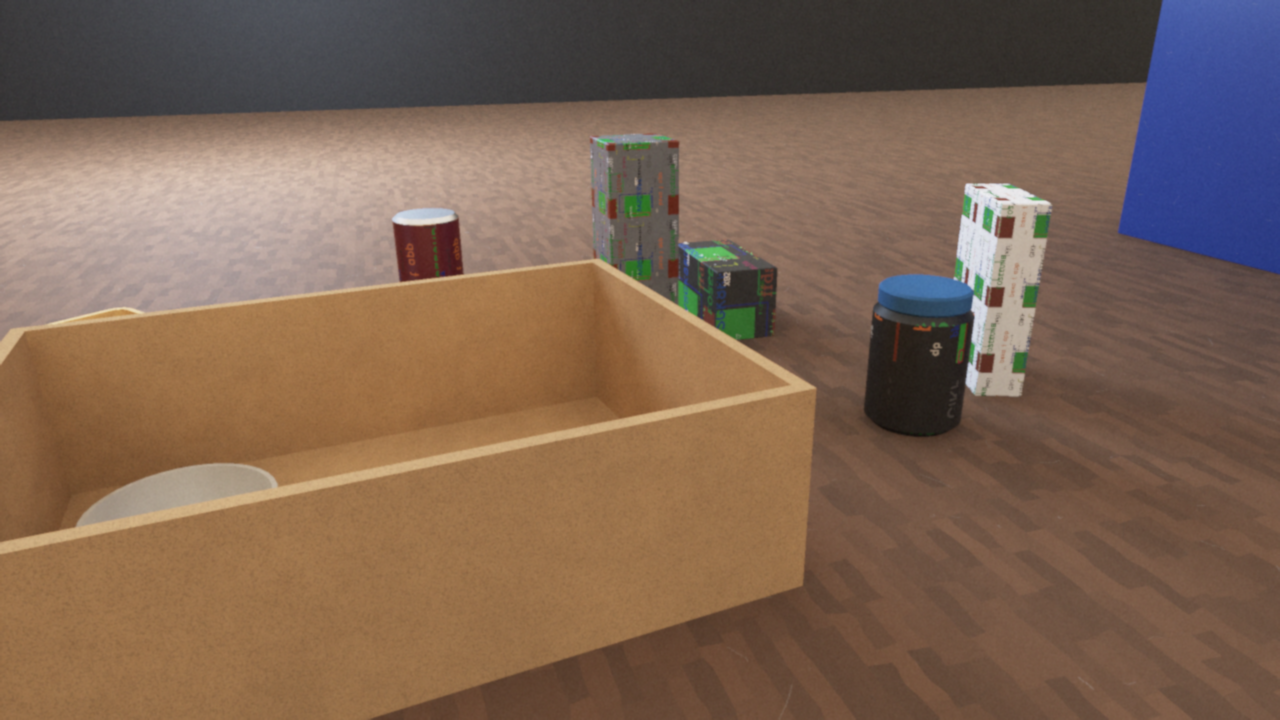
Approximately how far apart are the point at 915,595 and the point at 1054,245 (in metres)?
0.924

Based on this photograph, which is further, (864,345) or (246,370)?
(864,345)

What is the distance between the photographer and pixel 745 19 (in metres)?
4.130

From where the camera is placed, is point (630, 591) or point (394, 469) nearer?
point (394, 469)

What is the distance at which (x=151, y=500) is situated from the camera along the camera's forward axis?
0.526 metres

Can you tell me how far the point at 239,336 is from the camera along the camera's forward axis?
0.584m

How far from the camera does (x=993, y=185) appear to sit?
737 mm

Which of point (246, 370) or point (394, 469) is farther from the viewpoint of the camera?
point (246, 370)

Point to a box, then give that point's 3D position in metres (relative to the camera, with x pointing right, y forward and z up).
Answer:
[728,288], at (0.087, 0.832, 0.070)

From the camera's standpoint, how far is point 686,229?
4.416ft

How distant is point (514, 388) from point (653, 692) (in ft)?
1.092

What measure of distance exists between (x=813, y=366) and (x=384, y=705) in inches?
20.08

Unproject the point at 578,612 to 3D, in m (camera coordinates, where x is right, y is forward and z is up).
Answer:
(-0.030, 0.414, -0.124)

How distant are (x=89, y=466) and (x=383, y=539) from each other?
339 millimetres

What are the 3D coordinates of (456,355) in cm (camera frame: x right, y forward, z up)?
(-14.2, 65.3, 0.3)

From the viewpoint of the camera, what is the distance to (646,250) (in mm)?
775

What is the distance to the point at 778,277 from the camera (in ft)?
3.523

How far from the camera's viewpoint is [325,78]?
3.671 meters
